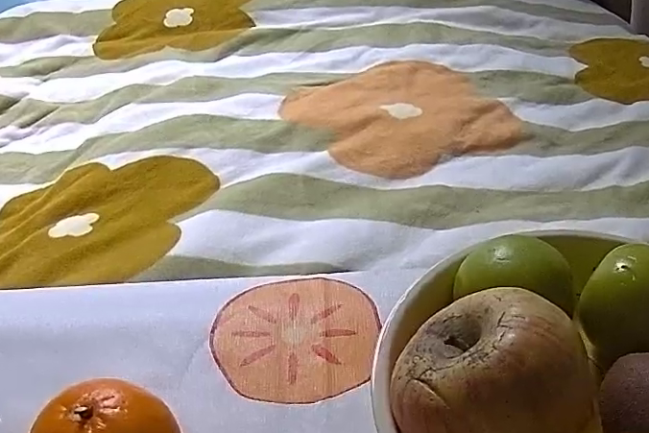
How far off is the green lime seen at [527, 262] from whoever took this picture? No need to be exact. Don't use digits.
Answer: Twenty-nine centimetres.
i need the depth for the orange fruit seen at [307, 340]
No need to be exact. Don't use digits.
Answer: Thirty-four centimetres.
